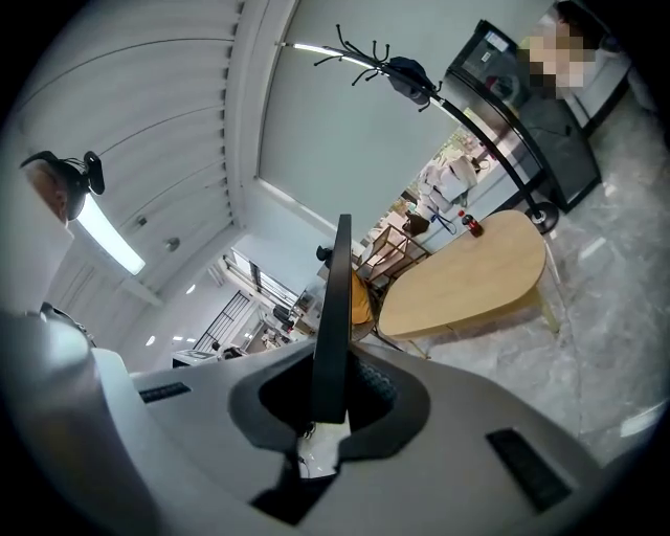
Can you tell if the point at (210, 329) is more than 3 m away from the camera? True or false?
True

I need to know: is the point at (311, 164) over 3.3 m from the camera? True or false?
False

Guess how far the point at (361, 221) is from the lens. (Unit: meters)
~1.94 m

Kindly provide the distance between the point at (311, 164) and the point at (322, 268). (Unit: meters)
~1.54 m

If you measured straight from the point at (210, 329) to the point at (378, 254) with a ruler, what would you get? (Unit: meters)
~7.09 m

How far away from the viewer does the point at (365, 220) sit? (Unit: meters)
~1.90 m

